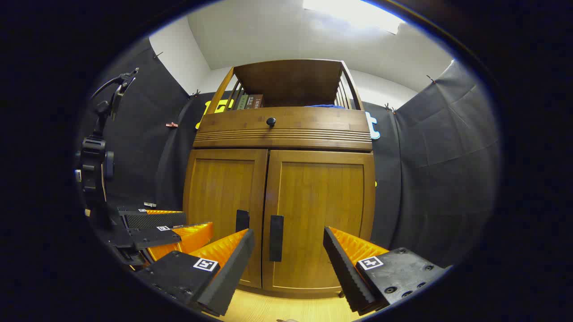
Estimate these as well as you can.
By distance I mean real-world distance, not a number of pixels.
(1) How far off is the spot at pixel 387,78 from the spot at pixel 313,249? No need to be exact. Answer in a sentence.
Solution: Taking depth into account, the spot at pixel 313,249 and the spot at pixel 387,78 are 199 cm apart.
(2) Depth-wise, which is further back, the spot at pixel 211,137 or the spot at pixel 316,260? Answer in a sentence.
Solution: Comparing the spot at pixel 211,137 with the spot at pixel 316,260, the object at greater depth is the spot at pixel 211,137.
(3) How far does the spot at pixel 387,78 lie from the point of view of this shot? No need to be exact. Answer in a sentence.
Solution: The estimated depth of the spot at pixel 387,78 from the camera is 108 cm.
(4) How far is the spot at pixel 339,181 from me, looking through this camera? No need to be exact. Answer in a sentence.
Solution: The distance from the camera to the spot at pixel 339,181 is 30 cm.
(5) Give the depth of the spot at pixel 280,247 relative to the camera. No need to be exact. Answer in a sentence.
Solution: The distance between the camera and the spot at pixel 280,247 comes out to 26 cm.
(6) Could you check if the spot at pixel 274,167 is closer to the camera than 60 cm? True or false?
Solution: True.
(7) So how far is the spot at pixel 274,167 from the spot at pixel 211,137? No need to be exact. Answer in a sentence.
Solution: The Euclidean distance from the spot at pixel 274,167 to the spot at pixel 211,137 measures 21 cm.
